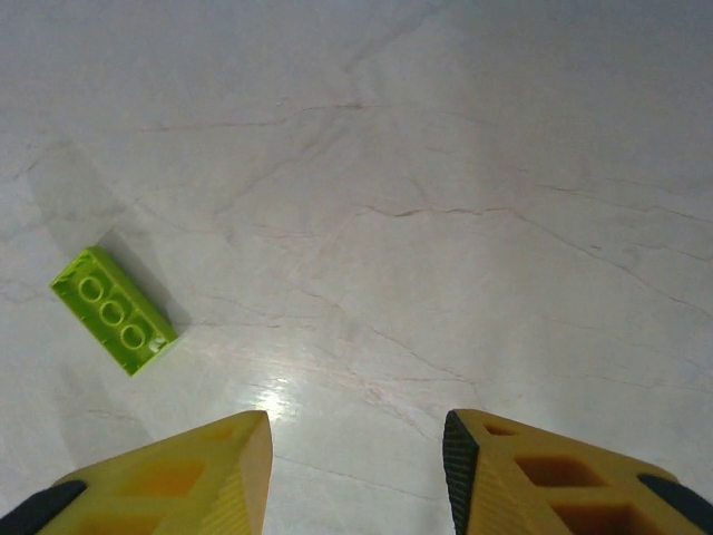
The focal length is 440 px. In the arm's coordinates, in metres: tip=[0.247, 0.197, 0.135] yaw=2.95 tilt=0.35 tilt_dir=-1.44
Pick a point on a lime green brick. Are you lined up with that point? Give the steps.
Lime green brick: pixel (93, 284)
Spot straight below the gripper: (385, 308)
Offset right in the picture ≈ -0.151 m
Offset up in the picture ≈ 0.011 m
Picture right, in the arm's axes = (cos(yaw), sin(yaw)) = (cos(2.95), sin(2.95)) = (-0.982, 0.190)
Picture up, in the arm's axes = (-sin(yaw), cos(yaw)) = (-0.190, -0.982)
Move = offset right × picture right + offset up × picture up = -0.151 × (-0.982, 0.190) + 0.011 × (-0.190, -0.982) = (0.146, -0.039) m
Target = tip + move = (0.247, 0.197) + (0.146, -0.039) = (0.393, 0.158) m
Distance to move = √(0.146² + (-0.039)²) = 0.151 m
Lined up (within 0.02 m)? 0.151 ≥ 0.02, so no
